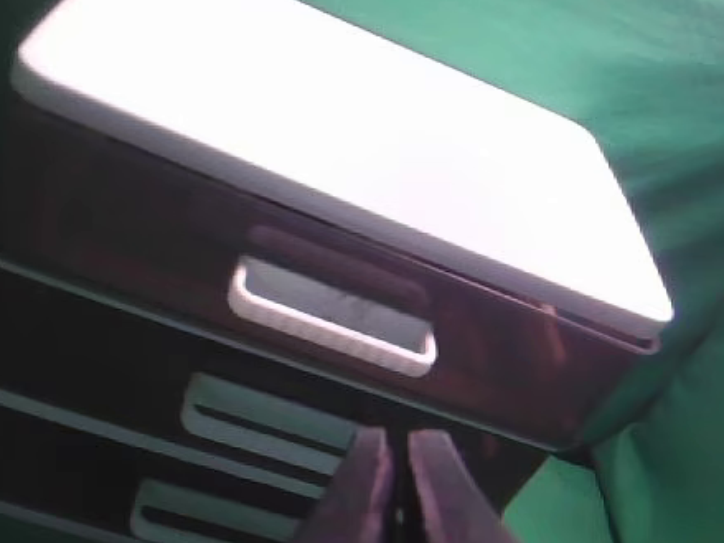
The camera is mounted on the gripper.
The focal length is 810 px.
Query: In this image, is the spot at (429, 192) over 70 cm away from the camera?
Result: no
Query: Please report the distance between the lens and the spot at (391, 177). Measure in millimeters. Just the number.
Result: 410
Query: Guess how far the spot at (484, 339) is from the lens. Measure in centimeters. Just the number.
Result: 40.9
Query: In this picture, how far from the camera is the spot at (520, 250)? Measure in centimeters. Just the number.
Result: 40.8
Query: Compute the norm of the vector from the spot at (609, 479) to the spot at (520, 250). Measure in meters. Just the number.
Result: 0.398
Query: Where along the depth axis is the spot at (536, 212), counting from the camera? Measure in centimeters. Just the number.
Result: 45.0
